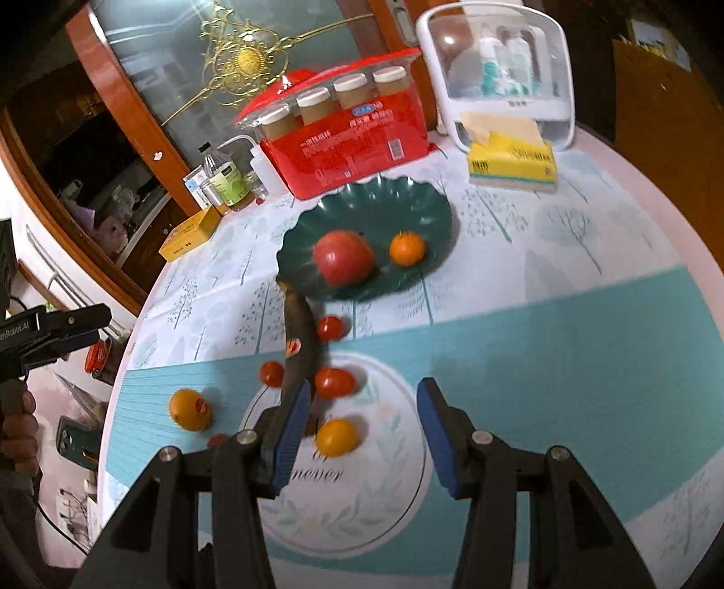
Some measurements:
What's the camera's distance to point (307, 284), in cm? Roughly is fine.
Maybe 33 cm.
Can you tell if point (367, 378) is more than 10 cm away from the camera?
yes
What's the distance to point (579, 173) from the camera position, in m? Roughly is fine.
About 0.31 m from the camera.
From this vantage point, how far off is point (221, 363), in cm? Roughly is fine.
Somewhere near 33 cm.
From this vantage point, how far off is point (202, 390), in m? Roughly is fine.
Roughly 0.31 m.
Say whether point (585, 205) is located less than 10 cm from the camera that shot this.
no
